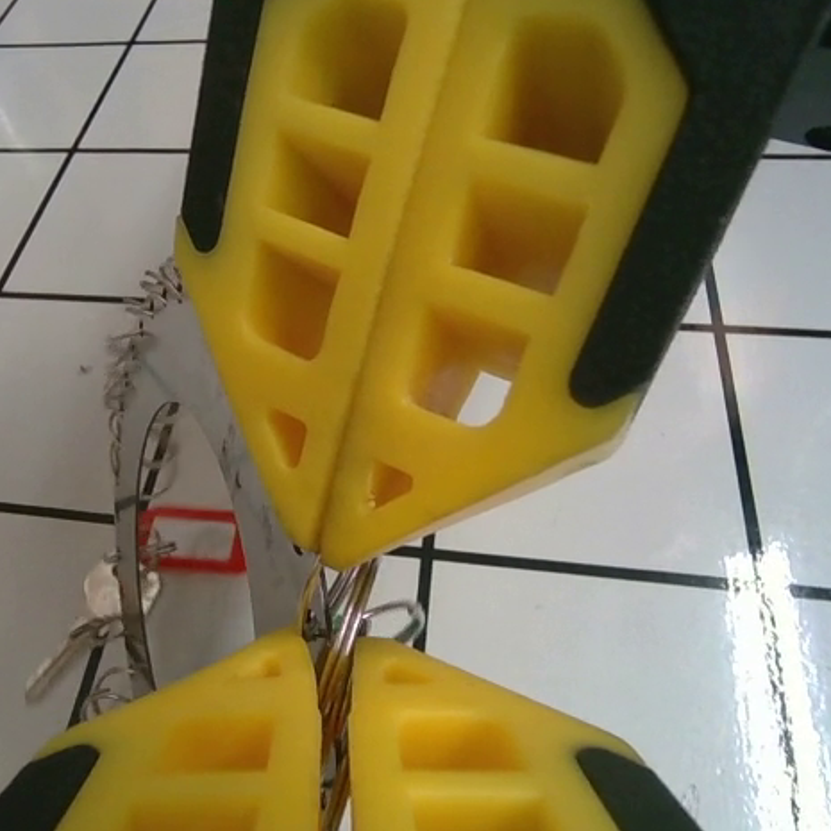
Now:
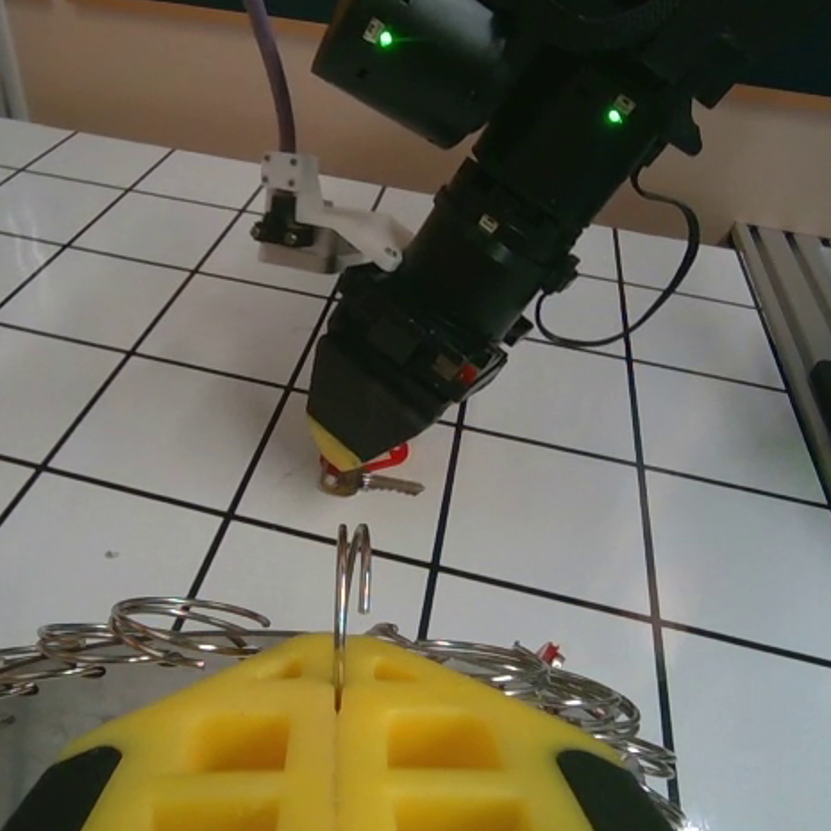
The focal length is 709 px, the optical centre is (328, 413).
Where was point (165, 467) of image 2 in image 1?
[129, 266]
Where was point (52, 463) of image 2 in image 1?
[7, 287]
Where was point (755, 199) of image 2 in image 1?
out of view
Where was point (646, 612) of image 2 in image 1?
[705, 320]
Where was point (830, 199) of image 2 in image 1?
out of view
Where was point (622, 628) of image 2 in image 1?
[678, 343]
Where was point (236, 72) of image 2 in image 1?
out of view
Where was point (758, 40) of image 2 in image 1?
moved
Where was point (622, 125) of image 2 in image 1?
moved
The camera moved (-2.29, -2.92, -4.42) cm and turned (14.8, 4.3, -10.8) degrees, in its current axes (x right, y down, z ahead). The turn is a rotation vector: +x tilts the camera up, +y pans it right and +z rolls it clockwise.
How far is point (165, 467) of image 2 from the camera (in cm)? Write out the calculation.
In image 1: (129, 266)
Lens distortion: small
Corrected for the turn = (129, 266) rotated by (-14.8, -4.3, 10.8) degrees = (91, 410)
Shift in x = 91 - 165 = -74 px
Pixels from centre = 91 - 328 = -237 px
Depth = (focal length · move right - pixels from centre · move ahead) / shift = (709 · (-2.29) - (-237) · (-4.42)) / (-74) = (-1623.61 - 1047.54) / (-74) = -2671.15 / (-74) = 36.1 cm
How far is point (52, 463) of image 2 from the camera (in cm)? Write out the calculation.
In image 1: (7, 287)
Lens distortion: small
Corrected for the turn = (7, 287) rotated by (-14.8, -4.3, 10.8) degrees = (-38, 406)
Shift in x = -38 - 52 = -90 px
Pixels from centre = -38 - 328 = -366 px
Depth = (focal length · move right - pixels from centre · move ahead) / shift = (709 · (-2.29) - (-366) · (-4.42)) / (-90) = (-1623.61 - 1617.72) / (-90) = -3241.33 / (-90) = 36.0 cm
